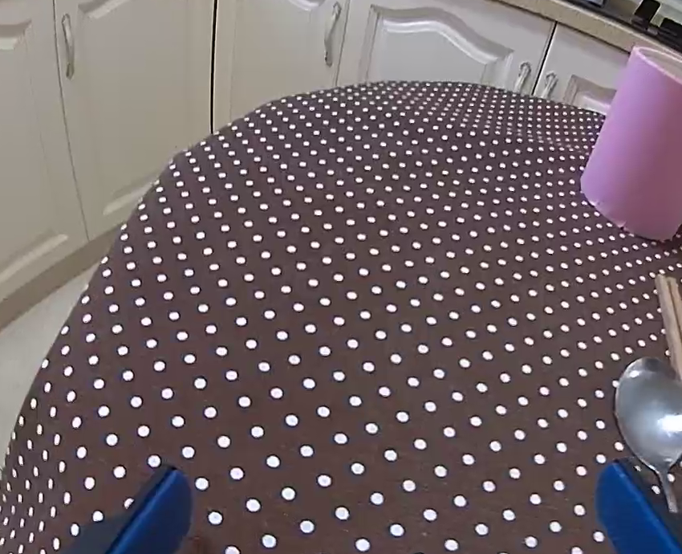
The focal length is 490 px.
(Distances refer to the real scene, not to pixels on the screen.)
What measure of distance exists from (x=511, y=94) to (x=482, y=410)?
374 mm

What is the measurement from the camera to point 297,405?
163 mm

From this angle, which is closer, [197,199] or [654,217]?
[197,199]

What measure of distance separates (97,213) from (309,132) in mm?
1010

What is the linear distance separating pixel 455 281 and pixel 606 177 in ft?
0.493

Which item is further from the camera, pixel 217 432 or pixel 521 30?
pixel 521 30

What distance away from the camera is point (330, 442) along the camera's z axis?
0.154 metres

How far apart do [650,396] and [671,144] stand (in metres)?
0.164

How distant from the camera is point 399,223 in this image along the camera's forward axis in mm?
252

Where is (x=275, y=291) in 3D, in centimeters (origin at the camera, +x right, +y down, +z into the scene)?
(-2.7, 0.6, 20.3)

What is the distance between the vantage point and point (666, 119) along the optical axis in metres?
0.232

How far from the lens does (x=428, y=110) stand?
36.7cm

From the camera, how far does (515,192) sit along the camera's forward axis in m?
0.297

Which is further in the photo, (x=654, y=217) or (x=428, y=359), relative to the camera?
(x=654, y=217)

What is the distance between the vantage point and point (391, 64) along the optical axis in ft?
2.984

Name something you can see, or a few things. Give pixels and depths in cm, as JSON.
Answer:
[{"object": "spoon", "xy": [654, 413], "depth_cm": 16.2}]

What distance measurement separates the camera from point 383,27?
87.5 centimetres

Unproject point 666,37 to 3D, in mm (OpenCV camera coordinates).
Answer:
(609, -491, 726)
